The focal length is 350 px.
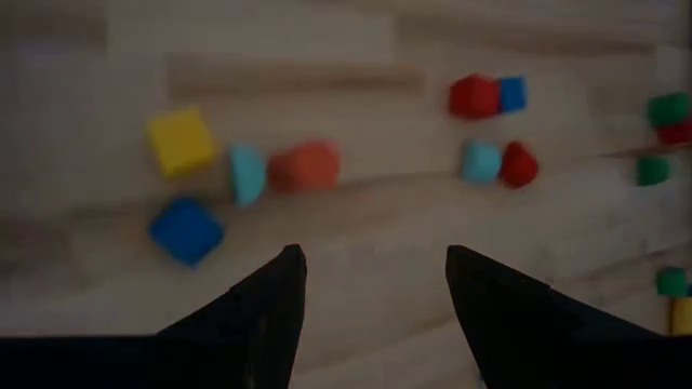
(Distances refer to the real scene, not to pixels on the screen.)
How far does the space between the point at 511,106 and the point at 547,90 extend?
0.098 m

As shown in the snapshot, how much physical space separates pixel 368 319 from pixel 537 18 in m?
0.350

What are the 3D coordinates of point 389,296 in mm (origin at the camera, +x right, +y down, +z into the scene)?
(35, 83, 296)

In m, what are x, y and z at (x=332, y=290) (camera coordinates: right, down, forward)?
(-0.013, 0.071, 0.273)

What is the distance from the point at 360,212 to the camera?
0.282 meters

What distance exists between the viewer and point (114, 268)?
0.211 m

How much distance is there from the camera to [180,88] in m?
0.223

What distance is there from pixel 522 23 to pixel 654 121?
0.882 feet

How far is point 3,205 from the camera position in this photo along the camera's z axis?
0.188 metres

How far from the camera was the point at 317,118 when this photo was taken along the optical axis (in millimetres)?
263

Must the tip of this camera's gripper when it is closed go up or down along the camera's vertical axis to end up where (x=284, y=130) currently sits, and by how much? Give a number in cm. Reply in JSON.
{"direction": "up", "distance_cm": 6.9}

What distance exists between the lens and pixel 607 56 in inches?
16.51

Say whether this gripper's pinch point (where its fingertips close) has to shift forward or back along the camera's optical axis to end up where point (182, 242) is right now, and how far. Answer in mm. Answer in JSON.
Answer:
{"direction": "forward", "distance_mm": 101}

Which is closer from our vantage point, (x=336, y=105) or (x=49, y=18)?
(x=49, y=18)

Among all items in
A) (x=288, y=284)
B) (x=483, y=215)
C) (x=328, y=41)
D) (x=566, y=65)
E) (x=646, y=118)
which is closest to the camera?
(x=288, y=284)

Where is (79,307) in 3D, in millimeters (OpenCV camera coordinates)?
(-159, 64, 204)

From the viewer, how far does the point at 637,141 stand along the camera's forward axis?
0.454 meters

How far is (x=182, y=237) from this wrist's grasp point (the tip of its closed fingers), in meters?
0.149

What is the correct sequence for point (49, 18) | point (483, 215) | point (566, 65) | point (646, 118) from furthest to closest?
point (646, 118) > point (566, 65) > point (483, 215) > point (49, 18)

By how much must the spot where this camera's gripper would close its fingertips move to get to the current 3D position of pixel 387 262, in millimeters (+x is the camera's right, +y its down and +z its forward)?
(23, 34, 184)

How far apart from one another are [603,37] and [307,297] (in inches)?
17.98

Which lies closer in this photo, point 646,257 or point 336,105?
point 336,105

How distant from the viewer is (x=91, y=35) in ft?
0.662

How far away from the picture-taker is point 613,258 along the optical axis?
439 mm

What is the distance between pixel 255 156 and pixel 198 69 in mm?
72

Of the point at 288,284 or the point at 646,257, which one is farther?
the point at 646,257

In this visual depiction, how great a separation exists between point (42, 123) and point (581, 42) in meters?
0.502
